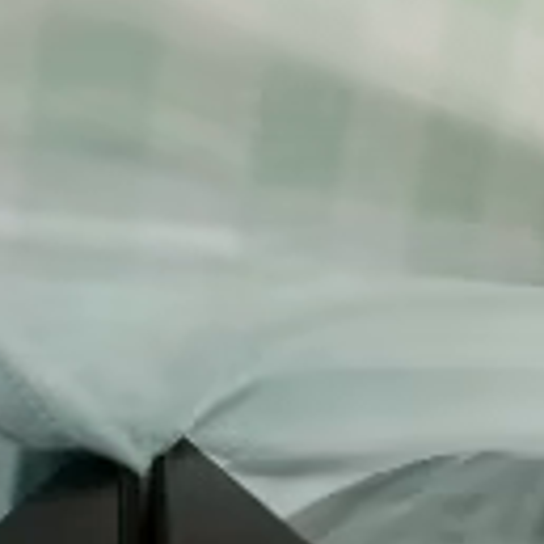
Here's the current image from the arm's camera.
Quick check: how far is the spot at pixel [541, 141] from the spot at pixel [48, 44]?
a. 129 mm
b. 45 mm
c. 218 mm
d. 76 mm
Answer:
c.
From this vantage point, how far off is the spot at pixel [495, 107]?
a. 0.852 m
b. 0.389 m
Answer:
b.
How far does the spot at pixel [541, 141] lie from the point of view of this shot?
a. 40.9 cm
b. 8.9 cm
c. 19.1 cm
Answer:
a.
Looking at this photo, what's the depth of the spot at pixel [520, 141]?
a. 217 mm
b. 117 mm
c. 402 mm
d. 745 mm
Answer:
c.
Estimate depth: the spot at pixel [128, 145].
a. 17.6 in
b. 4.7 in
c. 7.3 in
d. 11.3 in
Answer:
d.
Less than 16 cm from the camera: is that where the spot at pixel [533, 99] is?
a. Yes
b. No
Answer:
b.
